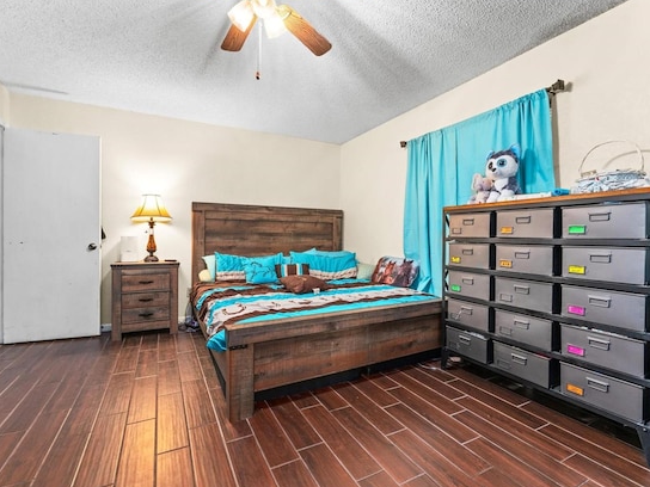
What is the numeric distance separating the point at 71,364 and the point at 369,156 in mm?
3803

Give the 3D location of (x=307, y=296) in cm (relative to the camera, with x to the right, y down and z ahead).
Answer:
(-16, 47, 286)

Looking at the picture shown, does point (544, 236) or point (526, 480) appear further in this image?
point (544, 236)

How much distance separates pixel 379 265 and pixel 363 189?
3.81ft

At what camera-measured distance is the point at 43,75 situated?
2.83 metres

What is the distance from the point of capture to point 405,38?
7.50ft

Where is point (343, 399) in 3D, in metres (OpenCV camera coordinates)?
(0.12, 1.03, 2.14)

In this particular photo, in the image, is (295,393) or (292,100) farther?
(292,100)

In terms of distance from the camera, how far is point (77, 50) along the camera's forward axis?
2.42 meters

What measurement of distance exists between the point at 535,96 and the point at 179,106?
3334mm

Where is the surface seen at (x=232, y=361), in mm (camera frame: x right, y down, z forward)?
(-548, 694, 1896)

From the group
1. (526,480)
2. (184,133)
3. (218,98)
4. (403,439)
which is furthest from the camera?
(184,133)

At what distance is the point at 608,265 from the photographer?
1696mm

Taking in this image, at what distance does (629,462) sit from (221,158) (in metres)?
4.30

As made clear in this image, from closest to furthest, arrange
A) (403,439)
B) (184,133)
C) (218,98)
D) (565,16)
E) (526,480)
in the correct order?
1. (526,480)
2. (403,439)
3. (565,16)
4. (218,98)
5. (184,133)

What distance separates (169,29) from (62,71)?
1.31m

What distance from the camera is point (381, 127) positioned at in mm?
4057

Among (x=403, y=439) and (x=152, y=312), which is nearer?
(x=403, y=439)

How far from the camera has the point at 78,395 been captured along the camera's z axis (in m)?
2.10

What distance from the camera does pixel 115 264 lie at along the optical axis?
3.20 meters

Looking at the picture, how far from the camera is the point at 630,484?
143 cm

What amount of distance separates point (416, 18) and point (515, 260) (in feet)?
5.58

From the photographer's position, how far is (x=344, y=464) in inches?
60.0
